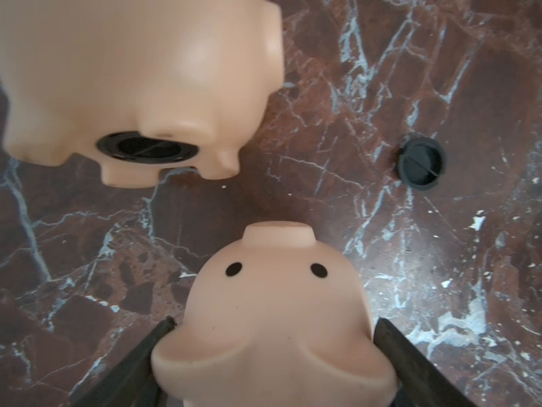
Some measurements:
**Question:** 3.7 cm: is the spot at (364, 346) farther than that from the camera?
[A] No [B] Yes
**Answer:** [B]

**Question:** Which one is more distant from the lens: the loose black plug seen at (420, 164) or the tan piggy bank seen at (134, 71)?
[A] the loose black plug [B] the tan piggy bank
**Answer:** [A]

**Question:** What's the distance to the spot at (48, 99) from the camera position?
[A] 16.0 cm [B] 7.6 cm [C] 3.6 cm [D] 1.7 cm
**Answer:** [B]

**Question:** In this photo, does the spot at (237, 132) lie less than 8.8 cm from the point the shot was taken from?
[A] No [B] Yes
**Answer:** [A]

